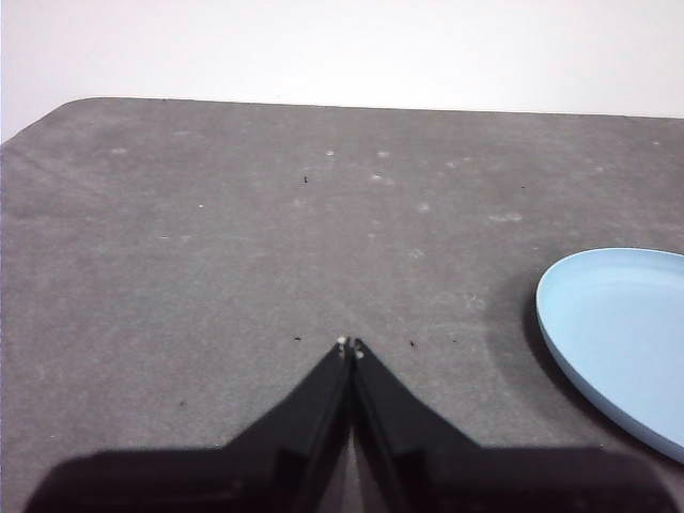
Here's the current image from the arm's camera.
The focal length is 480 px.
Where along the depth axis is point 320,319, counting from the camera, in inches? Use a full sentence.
Measured from the camera, point 320,319 is 12.8 in away.
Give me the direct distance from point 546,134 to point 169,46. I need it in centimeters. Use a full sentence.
The direct distance between point 546,134 and point 169,46 works out to 54.9 cm.
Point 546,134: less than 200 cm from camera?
yes
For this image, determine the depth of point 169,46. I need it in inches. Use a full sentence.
From the viewpoint of this photo, point 169,46 is 27.3 in away.
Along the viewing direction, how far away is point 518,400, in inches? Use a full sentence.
In this image, the depth of point 518,400 is roughly 10.9 in.
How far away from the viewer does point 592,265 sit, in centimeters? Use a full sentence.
The estimated depth of point 592,265 from the camera is 36.4 cm.
